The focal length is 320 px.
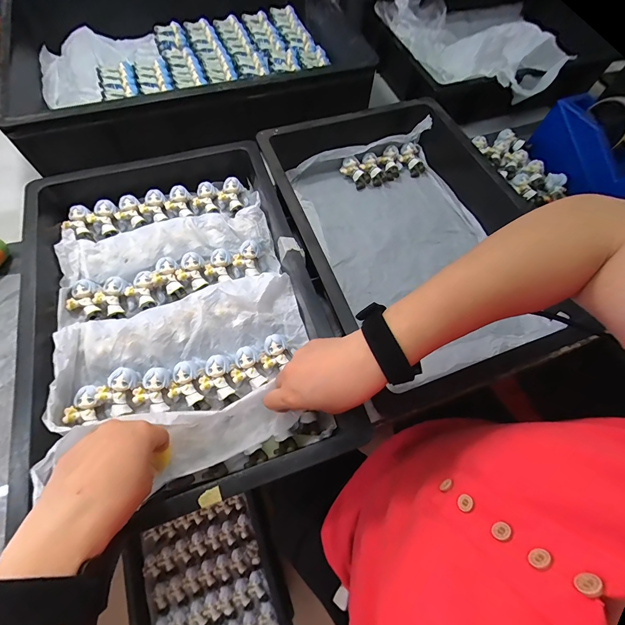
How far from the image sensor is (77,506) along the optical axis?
0.639ft

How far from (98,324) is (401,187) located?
1.625ft

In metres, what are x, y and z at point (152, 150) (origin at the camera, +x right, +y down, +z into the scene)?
(-0.262, -0.265, 0.519)

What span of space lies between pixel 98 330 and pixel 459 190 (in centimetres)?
53.0

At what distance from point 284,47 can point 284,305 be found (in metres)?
0.59

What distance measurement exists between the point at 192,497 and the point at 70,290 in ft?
0.98

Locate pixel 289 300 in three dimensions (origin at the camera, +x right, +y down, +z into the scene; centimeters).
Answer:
(-2.9, -1.5, 40.5)

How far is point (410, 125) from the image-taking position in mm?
559

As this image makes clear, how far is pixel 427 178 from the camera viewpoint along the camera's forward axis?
0.54 m

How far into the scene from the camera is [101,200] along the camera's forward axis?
0.45m

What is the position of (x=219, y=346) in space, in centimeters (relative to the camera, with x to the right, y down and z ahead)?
(-11.3, 4.2, 38.5)

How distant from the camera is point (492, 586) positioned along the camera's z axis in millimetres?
178

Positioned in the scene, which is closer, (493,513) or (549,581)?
(549,581)

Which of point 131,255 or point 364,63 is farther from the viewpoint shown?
point 364,63

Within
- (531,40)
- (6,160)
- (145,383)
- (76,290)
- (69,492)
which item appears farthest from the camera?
(6,160)

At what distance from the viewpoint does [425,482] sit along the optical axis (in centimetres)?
28.5

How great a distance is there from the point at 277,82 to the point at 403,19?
0.32 meters

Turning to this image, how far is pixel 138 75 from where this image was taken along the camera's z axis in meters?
0.59

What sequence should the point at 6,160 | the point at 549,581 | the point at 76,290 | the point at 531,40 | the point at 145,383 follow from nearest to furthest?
the point at 549,581
the point at 145,383
the point at 76,290
the point at 531,40
the point at 6,160

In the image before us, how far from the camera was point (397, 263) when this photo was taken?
47.8 centimetres

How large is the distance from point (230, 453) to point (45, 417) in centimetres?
17.7

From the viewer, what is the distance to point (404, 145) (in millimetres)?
549

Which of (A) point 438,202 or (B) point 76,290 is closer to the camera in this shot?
(B) point 76,290
